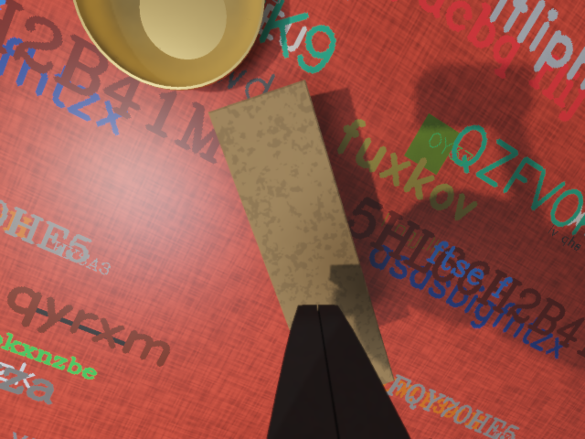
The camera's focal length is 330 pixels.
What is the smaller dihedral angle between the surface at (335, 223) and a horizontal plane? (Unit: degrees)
0 deg

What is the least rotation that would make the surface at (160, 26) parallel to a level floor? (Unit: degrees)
0 deg

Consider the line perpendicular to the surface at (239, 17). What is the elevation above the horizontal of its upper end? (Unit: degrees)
49 deg

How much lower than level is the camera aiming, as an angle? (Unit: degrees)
76 deg

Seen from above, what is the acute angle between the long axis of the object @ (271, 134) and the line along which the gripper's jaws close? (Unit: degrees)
71 deg

